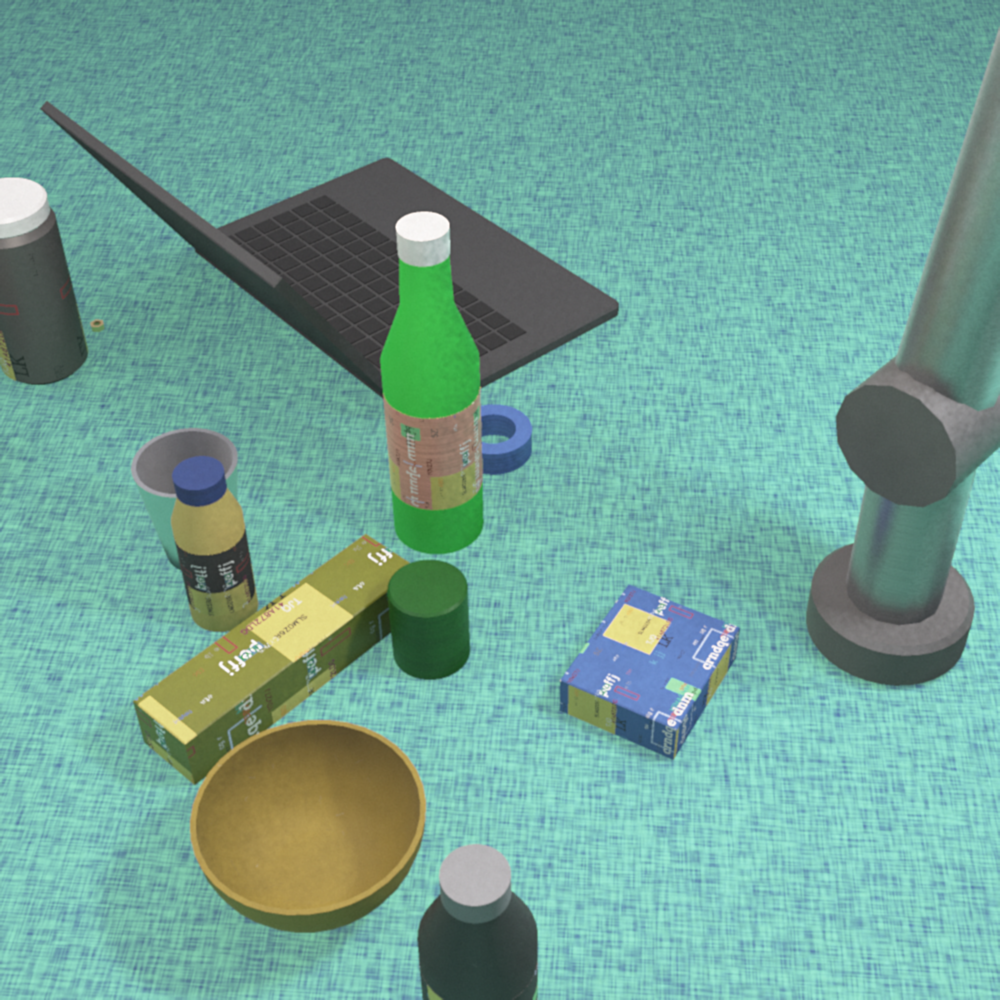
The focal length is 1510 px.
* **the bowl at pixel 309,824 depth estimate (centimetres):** 82.8
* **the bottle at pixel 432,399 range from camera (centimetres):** 90.2
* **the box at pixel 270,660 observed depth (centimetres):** 87.2
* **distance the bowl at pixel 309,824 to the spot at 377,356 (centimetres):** 41.3
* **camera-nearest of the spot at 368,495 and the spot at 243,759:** spot at 243,759
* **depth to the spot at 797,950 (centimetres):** 77.3
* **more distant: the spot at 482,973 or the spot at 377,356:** spot at 377,356
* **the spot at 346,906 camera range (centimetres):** 73.5
